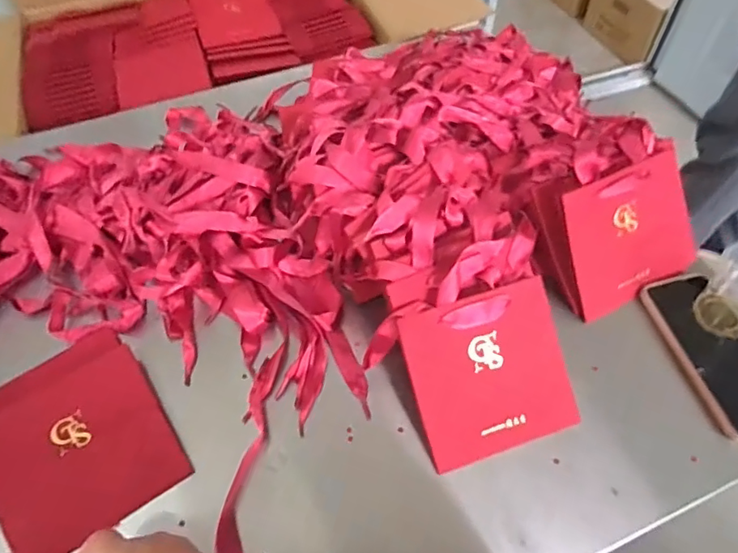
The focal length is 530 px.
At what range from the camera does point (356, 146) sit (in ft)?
1.74

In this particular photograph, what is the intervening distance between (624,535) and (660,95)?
189.5cm

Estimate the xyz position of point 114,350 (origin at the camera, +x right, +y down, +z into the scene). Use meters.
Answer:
(-0.244, 0.071, 0.515)

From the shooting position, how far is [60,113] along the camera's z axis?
2.662 feet

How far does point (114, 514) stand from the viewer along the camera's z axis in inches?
17.51

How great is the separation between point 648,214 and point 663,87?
1664mm

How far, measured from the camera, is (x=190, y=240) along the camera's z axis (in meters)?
0.55

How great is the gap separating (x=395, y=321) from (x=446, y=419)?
3.88 inches

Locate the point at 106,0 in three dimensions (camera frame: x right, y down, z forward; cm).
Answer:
(-47.5, -50.2, 95.4)

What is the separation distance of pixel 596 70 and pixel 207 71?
1.99 m

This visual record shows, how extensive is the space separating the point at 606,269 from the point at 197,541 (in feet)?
1.49

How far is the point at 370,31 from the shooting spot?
913mm

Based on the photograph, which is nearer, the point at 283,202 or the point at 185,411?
the point at 185,411

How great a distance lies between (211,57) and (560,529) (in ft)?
2.71

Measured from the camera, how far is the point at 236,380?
0.51m

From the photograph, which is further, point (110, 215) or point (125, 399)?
point (110, 215)

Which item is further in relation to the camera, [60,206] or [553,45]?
[553,45]

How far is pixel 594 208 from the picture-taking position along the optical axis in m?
0.51

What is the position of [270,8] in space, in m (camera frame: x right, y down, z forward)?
(-0.177, -0.490, 0.953)

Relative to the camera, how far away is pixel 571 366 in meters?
0.52

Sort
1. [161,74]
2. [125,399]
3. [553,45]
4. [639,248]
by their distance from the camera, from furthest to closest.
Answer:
[553,45], [161,74], [639,248], [125,399]

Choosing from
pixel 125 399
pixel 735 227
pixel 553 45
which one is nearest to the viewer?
pixel 125 399

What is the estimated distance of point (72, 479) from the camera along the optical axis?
1.483 feet
